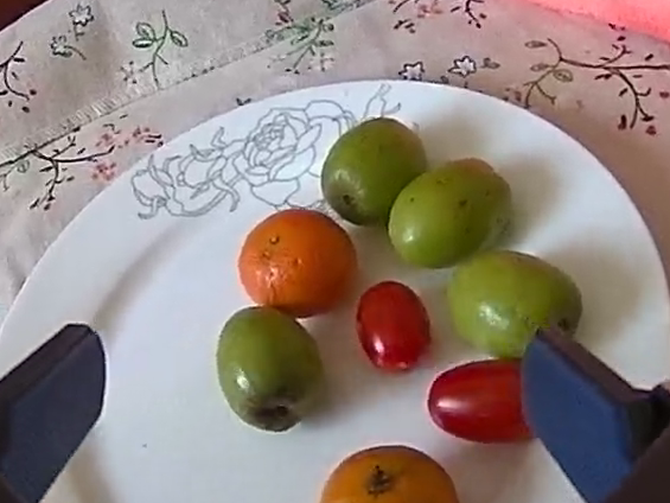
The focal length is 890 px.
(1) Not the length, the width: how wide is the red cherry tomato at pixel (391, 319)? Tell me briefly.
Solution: 1.9 cm or so.
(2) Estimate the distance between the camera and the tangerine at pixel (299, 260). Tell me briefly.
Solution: About 24.3 cm.
